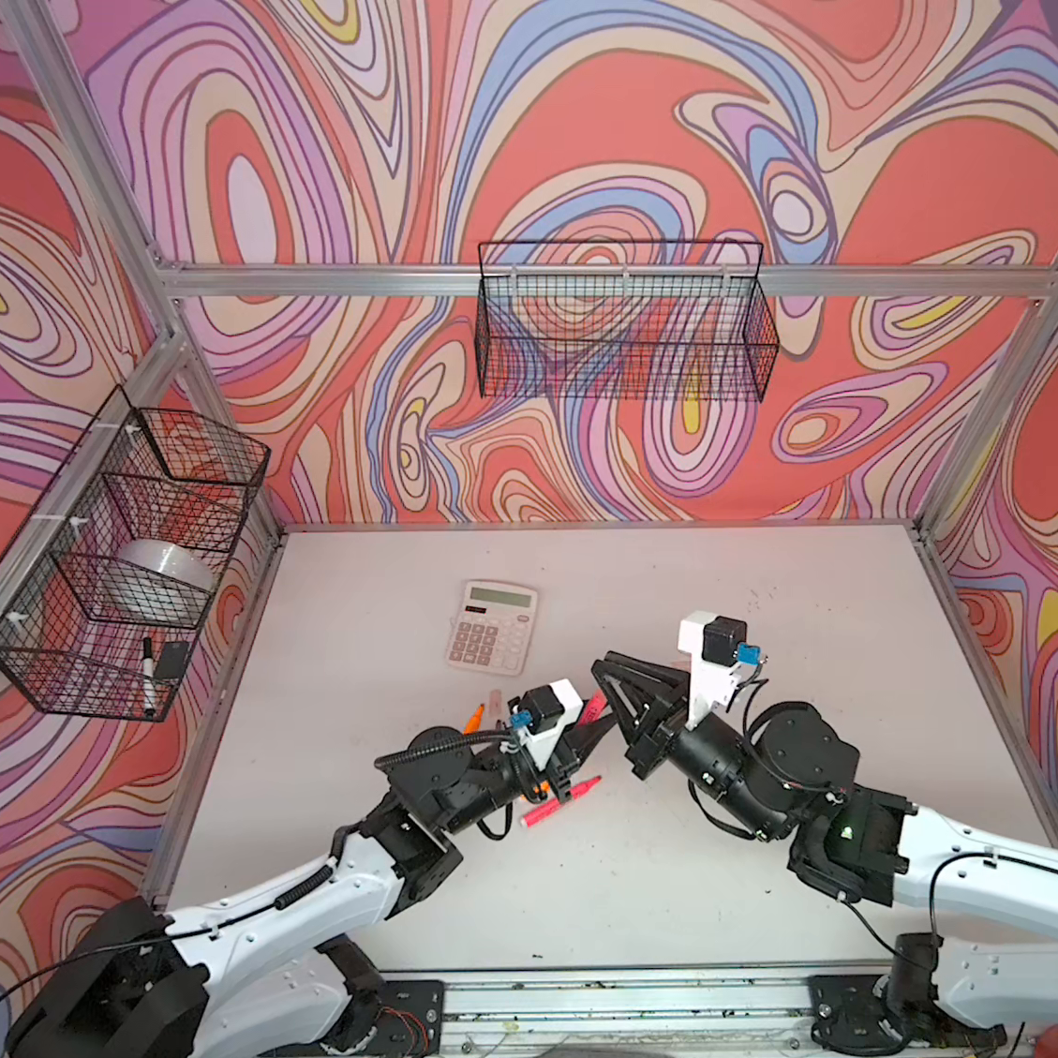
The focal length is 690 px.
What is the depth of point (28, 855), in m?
0.703
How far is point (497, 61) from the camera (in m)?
0.771
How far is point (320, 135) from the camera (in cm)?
81.5
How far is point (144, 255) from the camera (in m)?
0.870
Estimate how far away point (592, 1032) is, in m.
0.739
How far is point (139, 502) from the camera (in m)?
0.779
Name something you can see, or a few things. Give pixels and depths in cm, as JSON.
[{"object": "silver tape roll", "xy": [194, 566], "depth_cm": 74.7}, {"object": "aluminium base rail", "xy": [745, 1037], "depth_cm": 73.8}]
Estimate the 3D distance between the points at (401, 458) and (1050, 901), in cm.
102.9
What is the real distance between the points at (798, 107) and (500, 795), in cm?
85.0
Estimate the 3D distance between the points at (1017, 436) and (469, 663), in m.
0.909
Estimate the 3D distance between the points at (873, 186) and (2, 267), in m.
0.988
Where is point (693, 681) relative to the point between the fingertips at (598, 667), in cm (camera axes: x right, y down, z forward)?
7.3, 0.2, -8.6
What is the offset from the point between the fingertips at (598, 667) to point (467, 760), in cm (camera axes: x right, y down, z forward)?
-11.3, 7.2, -5.9
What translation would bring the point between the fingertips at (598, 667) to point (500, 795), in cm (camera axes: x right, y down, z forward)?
-9.1, 12.0, 0.5
